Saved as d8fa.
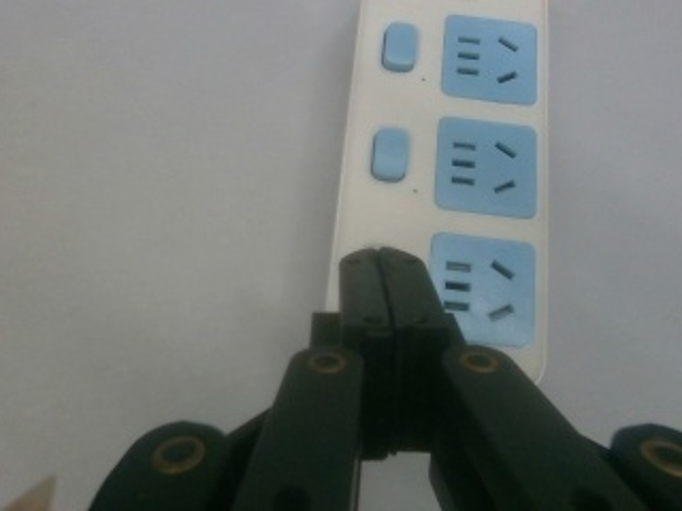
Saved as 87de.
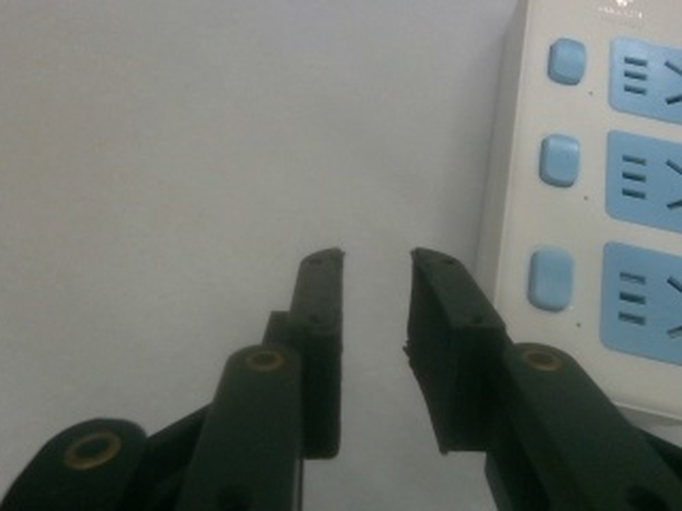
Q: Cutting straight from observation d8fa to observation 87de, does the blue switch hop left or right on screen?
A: Right
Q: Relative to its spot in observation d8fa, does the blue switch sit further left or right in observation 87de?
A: Right
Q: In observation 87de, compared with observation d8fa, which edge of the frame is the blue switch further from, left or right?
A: Left
